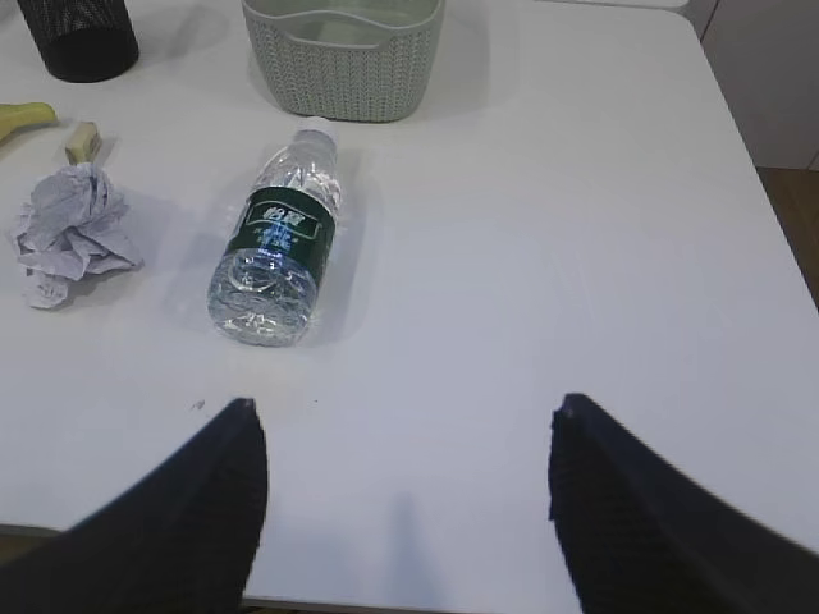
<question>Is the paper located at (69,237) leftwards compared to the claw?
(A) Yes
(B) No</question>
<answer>A</answer>
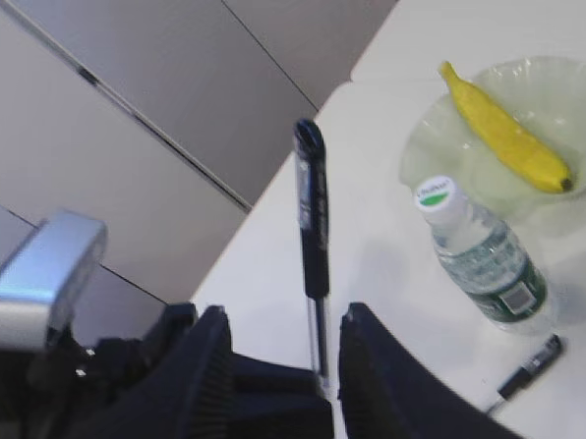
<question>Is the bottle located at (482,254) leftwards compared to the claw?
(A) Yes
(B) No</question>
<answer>B</answer>
